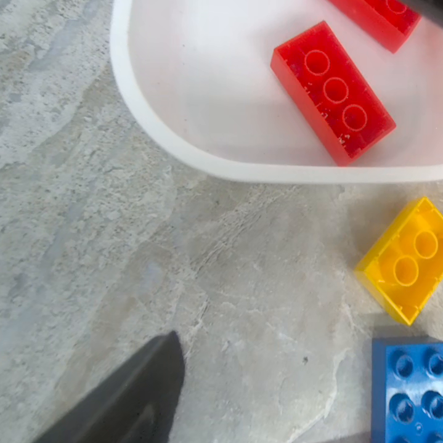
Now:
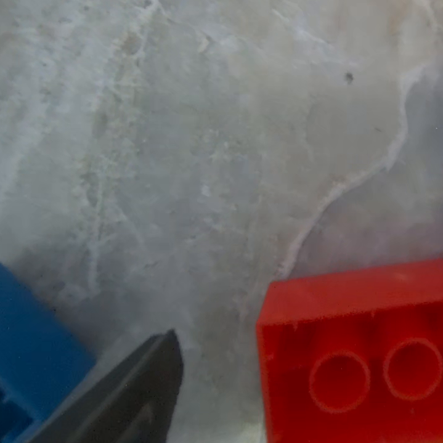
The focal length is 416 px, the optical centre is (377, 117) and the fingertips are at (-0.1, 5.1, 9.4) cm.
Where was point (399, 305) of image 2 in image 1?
out of view
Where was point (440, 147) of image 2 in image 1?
[355, 400]
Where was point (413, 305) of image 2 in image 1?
out of view
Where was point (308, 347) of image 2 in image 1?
out of view
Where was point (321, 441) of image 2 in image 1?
out of view
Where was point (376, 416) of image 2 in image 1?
out of view
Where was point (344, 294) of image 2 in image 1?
out of view
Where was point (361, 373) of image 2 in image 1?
out of view
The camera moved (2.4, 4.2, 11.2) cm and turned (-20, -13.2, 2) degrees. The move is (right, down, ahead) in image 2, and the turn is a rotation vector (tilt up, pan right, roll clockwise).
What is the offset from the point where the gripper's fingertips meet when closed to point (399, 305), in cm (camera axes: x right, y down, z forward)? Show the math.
Same point in image 1: out of view, so can't triangulate
Depth by eye ≈ 8.8 cm
Right of the camera ≈ 0.5 cm
Down from the camera ≈ 3.7 cm
From the fingertips = (right, down, depth) - fingertips = (0.5, 3.7, 8.8) - (-0.1, 5.1, 9.4) = (0.6, -1.4, -0.6) cm
Would the fingertips close on that exact spot? maybe
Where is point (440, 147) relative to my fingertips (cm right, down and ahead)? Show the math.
Same point in image 1: (355, 400)
Lens distortion: small, but non-square pixels can throw off triangulation
Depth by eye ≈ 11.1 cm
Right of the camera = (x - centre x) * depth / focal length = (440 - 377) * 11.1 / 416 = 1.7 cm
Down from the camera = (y - centre y) * depth / focal length = (147 - 117) * 11.1 / 416 = 0.8 cm
From the fingertips = (right, down, depth) - fingertips = (1.7, 0.8, 11.1) - (-0.1, 5.1, 9.4) = (1.8, -4.3, 1.7) cm
Would the fingertips close on that exact spot? no
